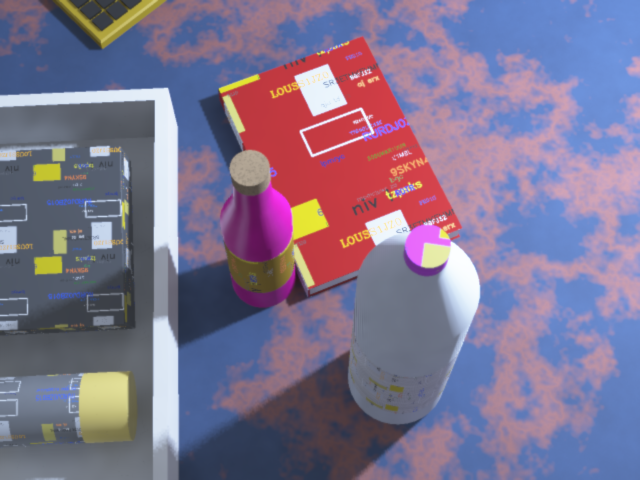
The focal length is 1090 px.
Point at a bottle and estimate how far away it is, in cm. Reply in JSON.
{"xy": [258, 233], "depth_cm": 87.6}
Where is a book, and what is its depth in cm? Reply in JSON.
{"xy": [337, 159], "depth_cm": 105.5}
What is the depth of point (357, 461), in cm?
96.4
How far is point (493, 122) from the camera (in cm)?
109.6
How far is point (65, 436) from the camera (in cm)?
92.6
